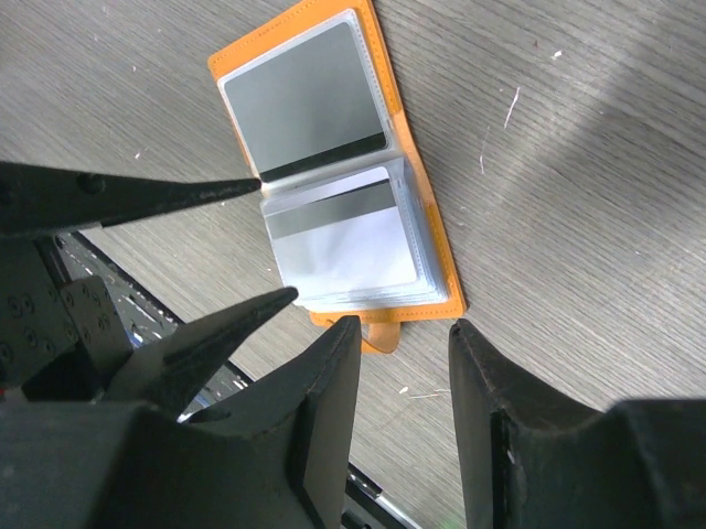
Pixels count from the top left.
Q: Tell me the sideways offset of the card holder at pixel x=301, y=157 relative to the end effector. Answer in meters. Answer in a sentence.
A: Relative to the jaws, the side-to-side position of the card holder at pixel x=301, y=157 is 0.051 meters left.
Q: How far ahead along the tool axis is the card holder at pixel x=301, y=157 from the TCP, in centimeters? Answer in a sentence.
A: To be level with the card holder at pixel x=301, y=157, the gripper must still advance 11.4 centimeters.
